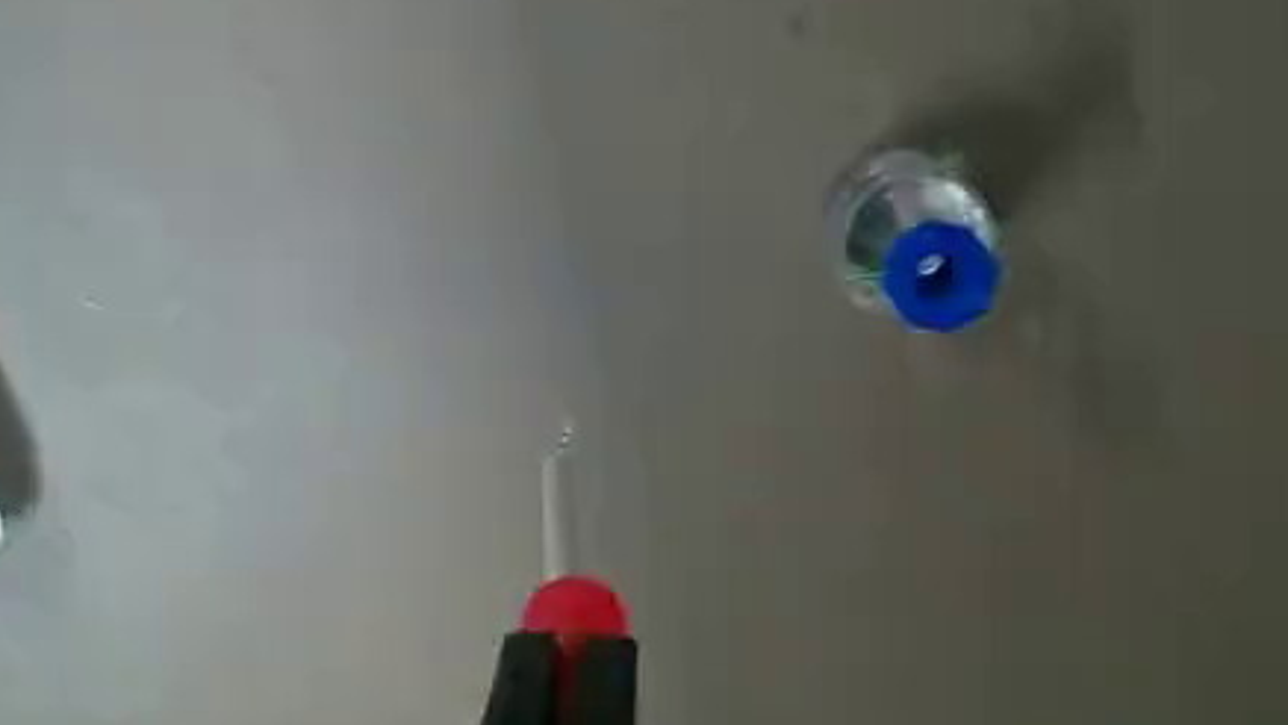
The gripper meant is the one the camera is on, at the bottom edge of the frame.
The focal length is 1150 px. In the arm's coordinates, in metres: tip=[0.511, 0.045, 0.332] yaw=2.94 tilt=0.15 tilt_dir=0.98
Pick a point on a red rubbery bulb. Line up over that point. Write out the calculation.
Red rubbery bulb: at (576, 608)
Going straight down, the gripper lands at: (665, 220)
Offset right in the image ≈ 0.000 m
Offset up in the image ≈ 0.006 m, after correcting for the viewing angle (in raw pixels, the point is below the landing spot)
Image right, in the arm's axes = (cos(yaw), sin(yaw)) = (cos(2.94), sin(2.94)) = (-0.980, 0.200)
Image up, in the arm's axes = (-sin(yaw), cos(yaw)) = (-0.200, -0.980)
Move = offset right × image right + offset up × image up = 0.000 × (-0.980, 0.200) + 0.006 × (-0.200, -0.980) = (-0.001, -0.006) m
New position = tip + move = (0.511, 0.045) + (-0.001, -0.006) = (0.510, 0.039) m
Distance to move = √((-0.001)² + (-0.006)²) = 0.006 m
Lined up to begin with (within 0.02 m)? 0.006 < 0.02, so yes
